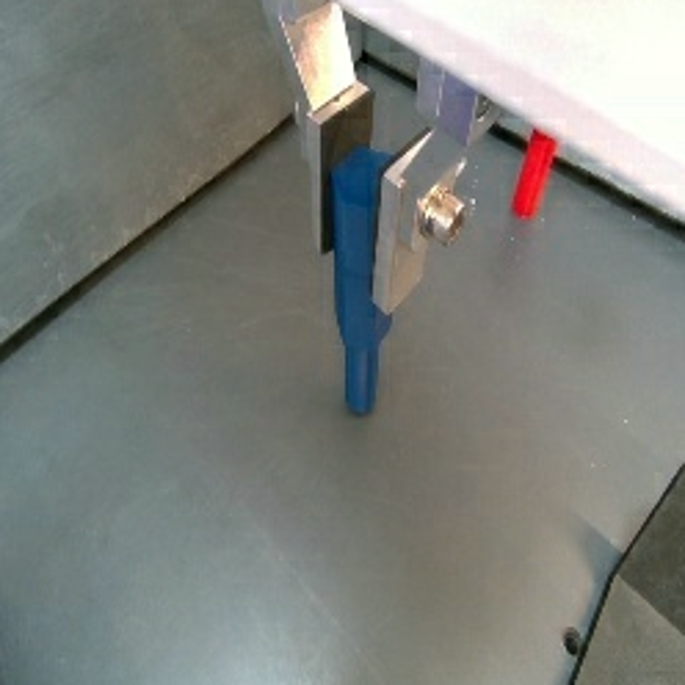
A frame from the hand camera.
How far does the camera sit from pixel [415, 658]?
163 millimeters.
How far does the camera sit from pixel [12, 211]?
225 millimeters.
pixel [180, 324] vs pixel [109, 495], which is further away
Pixel [180, 324].
